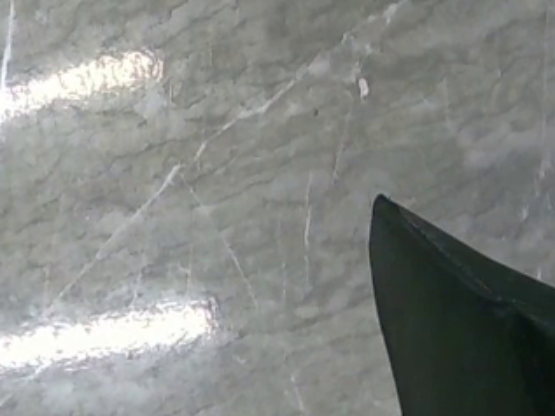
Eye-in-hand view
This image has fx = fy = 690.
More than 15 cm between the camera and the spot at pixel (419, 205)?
yes
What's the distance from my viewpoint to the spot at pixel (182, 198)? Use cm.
Estimated at 29.3 cm.
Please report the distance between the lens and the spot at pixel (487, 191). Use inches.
11.2 in from the camera.
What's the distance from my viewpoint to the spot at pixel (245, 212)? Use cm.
The spot at pixel (245, 212) sits about 29.3 cm away.
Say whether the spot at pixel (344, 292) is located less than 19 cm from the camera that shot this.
no
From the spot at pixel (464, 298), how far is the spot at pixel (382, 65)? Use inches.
Best guess: 7.6 in.
